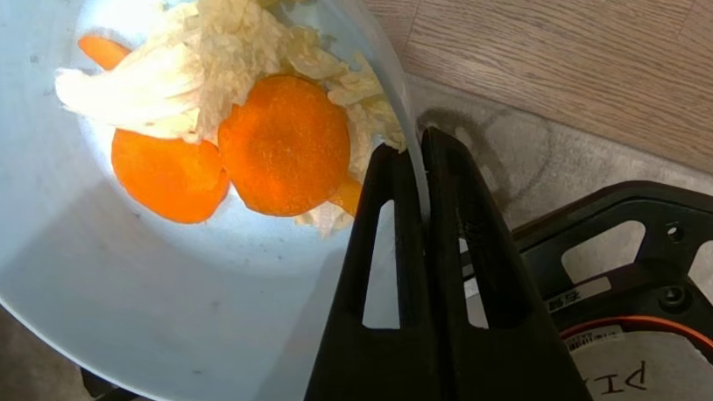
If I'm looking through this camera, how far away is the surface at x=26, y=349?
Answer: 99.8 cm or so.
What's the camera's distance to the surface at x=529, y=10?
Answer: It's 67.9 cm away.
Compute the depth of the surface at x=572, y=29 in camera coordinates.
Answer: That's 68.3 cm.
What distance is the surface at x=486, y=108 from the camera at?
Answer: That's 73.9 cm.
